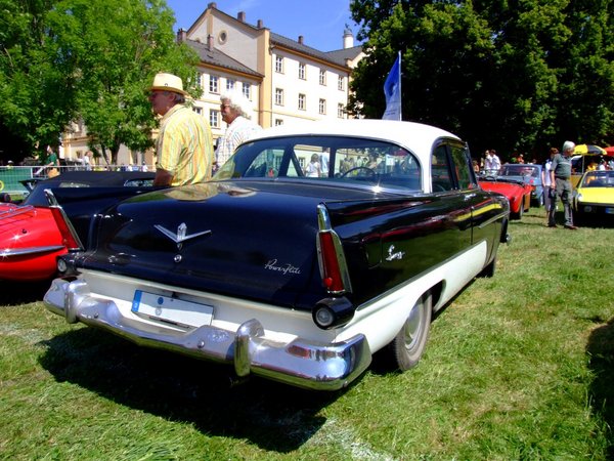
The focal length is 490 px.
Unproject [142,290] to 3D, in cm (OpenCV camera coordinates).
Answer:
(-90, 33, 269)

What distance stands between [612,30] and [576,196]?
2006 cm

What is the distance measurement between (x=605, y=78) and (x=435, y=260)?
1009 inches

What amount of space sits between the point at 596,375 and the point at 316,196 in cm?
214

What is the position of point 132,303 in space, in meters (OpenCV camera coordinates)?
(-0.98, 0.41, 2.74)

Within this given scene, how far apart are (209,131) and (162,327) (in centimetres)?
228

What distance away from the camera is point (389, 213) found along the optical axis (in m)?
2.56

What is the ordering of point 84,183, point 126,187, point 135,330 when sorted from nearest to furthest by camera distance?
point 135,330 → point 126,187 → point 84,183

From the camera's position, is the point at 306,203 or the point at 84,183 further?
the point at 84,183

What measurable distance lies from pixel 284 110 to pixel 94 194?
4659cm

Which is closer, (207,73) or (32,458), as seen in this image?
(32,458)

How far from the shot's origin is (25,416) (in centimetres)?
259

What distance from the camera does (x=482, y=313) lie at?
14.4ft

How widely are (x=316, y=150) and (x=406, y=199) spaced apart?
1084 millimetres

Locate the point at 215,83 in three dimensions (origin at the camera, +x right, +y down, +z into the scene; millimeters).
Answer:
(-8215, -13172, 43938)

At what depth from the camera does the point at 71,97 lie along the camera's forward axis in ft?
74.3

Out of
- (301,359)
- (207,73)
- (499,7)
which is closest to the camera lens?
(301,359)

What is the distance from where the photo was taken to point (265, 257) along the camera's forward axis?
2.38 meters

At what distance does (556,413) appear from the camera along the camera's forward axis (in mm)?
2713

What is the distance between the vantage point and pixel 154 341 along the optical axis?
2479mm

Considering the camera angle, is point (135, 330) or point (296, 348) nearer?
point (296, 348)

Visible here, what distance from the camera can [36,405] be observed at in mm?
2709

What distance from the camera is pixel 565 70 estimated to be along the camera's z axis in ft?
75.7
